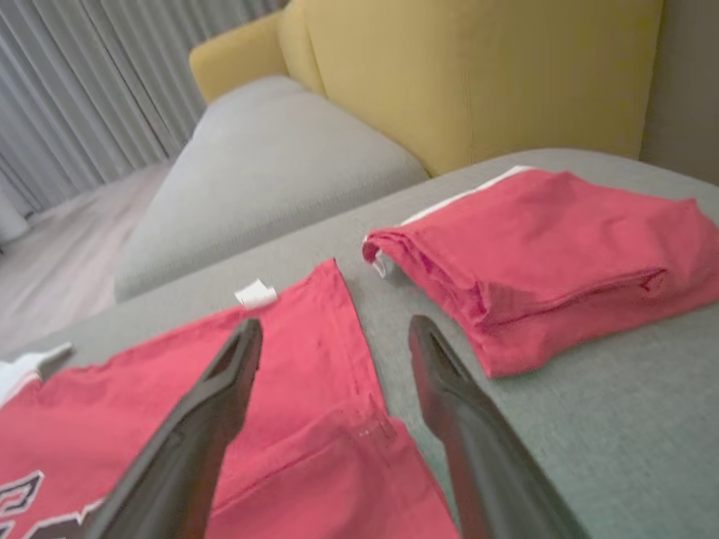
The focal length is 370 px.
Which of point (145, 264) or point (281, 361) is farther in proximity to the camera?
point (145, 264)

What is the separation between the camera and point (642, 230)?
206mm

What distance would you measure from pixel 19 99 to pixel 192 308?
3.834 m

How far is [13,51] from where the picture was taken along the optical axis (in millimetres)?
2634

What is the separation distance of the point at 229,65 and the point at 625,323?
2.778 m

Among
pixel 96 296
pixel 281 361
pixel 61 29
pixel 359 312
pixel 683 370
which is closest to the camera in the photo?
pixel 683 370

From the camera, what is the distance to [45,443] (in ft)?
0.700

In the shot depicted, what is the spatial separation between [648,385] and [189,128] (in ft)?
12.153

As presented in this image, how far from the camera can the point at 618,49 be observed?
0.511m

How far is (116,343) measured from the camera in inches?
12.19

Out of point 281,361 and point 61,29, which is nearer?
point 281,361

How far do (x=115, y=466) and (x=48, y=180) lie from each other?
4.016 meters

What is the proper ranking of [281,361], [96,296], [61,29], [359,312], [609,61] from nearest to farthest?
[281,361] → [359,312] → [609,61] → [96,296] → [61,29]

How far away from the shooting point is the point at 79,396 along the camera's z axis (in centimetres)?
24.3

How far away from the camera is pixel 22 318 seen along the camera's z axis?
4.550 feet

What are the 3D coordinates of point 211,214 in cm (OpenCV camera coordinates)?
(-24.4, -9.1, 59.9)

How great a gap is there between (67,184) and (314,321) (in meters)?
3.971

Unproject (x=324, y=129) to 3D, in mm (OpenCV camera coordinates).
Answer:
(-75, -296, 806)

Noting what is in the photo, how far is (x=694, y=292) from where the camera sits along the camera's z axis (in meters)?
0.195

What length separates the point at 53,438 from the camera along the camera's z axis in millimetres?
215

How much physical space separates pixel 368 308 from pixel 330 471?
0.128m

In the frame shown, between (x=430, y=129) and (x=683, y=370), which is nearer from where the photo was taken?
(x=683, y=370)

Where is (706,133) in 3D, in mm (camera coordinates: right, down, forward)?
(466, -182, 524)
